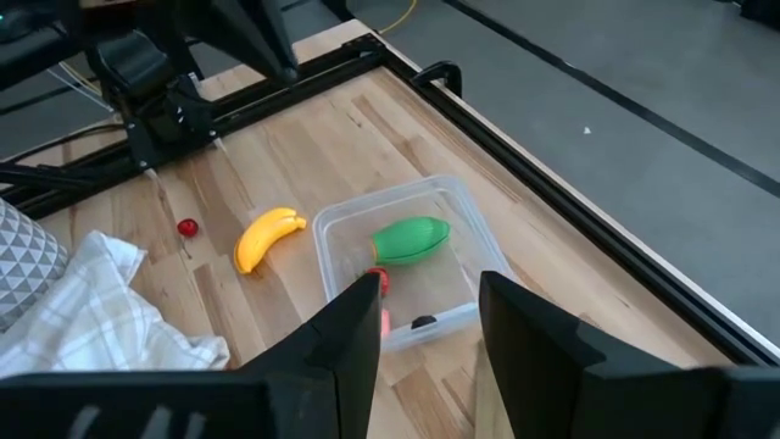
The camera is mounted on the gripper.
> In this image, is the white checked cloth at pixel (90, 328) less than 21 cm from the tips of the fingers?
nope
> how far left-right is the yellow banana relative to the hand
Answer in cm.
15.4 cm left
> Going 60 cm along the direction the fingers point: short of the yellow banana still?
nope
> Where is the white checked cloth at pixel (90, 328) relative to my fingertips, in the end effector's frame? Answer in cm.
29.6 cm left; 16.6 cm down; 20.7 cm forward
